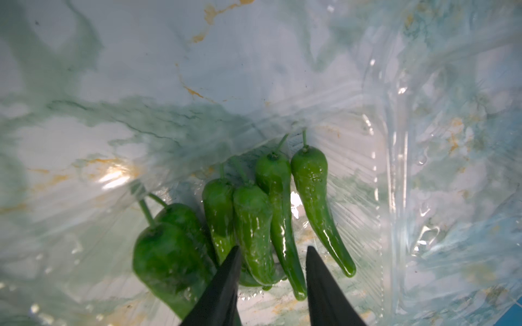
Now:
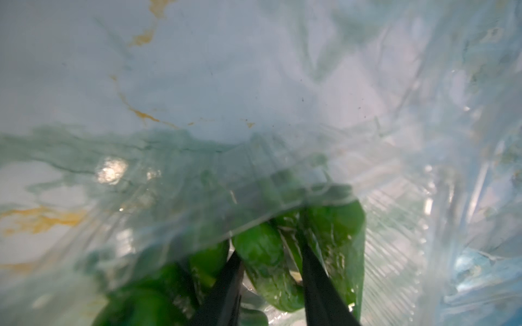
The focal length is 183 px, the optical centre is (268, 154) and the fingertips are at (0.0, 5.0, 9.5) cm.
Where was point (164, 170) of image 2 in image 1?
[202, 135]
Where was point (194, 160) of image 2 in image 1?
[225, 129]
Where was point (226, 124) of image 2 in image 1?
[249, 102]
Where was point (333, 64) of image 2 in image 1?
[328, 59]
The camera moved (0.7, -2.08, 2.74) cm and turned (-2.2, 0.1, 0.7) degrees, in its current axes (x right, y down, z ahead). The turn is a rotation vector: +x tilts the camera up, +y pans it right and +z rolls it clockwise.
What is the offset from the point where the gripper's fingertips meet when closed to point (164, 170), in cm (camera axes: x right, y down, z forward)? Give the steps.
Match in image 1: (202, 135)
Lens distortion: small
With the camera's turn undone = (202, 135) rotated by (2.2, -0.1, -0.7) degrees = (201, 129)
Disparity in y = 129 - 170 = -41 px
Pixels from centre = 129 - 154 = -25 px
Depth = (focal length * move down - pixels from centre * move ahead) / disparity = (183 * (-2.08) - (-25) * 2.74) / (-41) = (-380.64 - (-68.5)) / (-41) = -312.14 / (-41) = 7.6 cm
Right of the camera = (x - centre x) * depth / focal length = (164 - 268) * 7.6 / 183 = -4.3 cm
Down from the camera = (y - centre y) * depth / focal length = (170 - 154) * 7.6 / 183 = 0.7 cm
From the fingertips = (right, down, depth) - fingertips = (-4.3, 0.7, 7.6) - (0.0, 5.0, 9.5) = (-4.3, -4.3, -1.9) cm
Would closing now pinch that exact spot? no
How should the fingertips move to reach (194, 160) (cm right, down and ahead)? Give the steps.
Match in image 1: (225, 129)
Lens distortion: small
With the camera's turn undone = (225, 129) rotated by (2.2, -0.1, -0.7) degrees = (224, 122)
Disparity in y = 122 - 160 = -38 px
Pixels from centre = 122 - 154 = -32 px
Depth = (focal length * move down - pixels from centre * move ahead) / disparity = (183 * (-2.08) - (-32) * 2.74) / (-38) = (-380.64 - (-87.68)) / (-38) = -292.96 / (-38) = 7.7 cm
Right of the camera = (x - centre x) * depth / focal length = (194 - 268) * 7.7 / 183 = -3.1 cm
Down from the camera = (y - centre y) * depth / focal length = (160 - 154) * 7.7 / 183 = 0.3 cm
From the fingertips = (right, down, depth) - fingertips = (-3.1, 0.3, 7.7) - (0.0, 5.0, 9.5) = (-3.1, -4.7, -1.8) cm
Would closing now pinch that exact spot? no
